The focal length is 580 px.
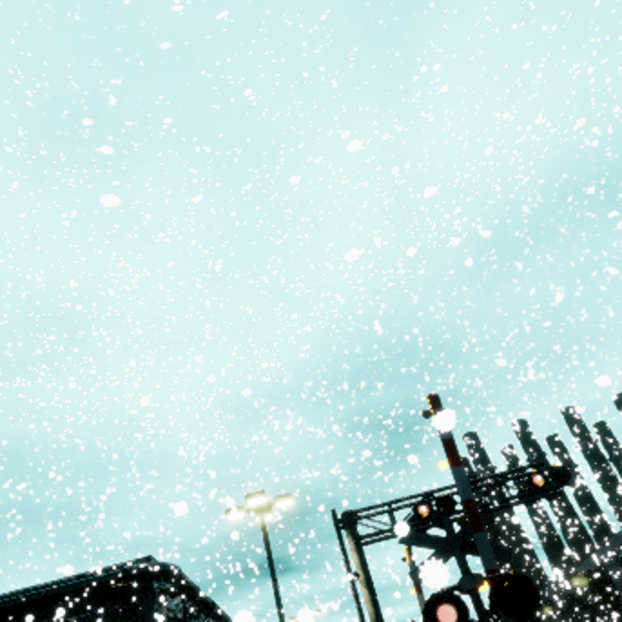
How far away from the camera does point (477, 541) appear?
10044 mm

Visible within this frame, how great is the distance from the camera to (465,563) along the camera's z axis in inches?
385

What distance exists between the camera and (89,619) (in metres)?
33.9

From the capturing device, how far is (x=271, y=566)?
62.3 ft

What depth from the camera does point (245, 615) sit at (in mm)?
3474

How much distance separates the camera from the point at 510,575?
9.43 metres

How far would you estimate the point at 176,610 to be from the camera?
129 feet
